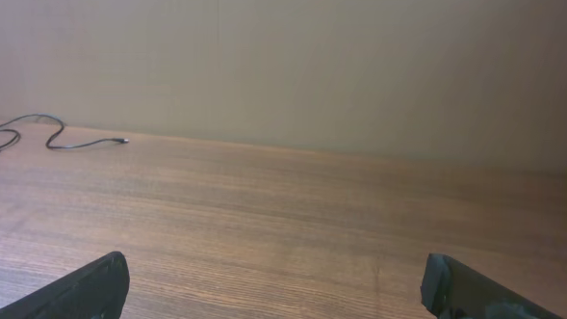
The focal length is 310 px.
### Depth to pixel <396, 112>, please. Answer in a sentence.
It's about 0.594 meters away.

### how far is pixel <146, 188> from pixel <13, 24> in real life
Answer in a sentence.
It comes to 0.486 meters.

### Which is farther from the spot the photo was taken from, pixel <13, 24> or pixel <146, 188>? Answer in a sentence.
It would be pixel <13, 24>.

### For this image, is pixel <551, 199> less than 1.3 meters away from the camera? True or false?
true

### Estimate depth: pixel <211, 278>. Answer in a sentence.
The depth is 0.330 meters.

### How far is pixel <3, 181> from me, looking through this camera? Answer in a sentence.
The depth is 0.477 meters.

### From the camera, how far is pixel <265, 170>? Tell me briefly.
Roughly 0.550 meters from the viewpoint.

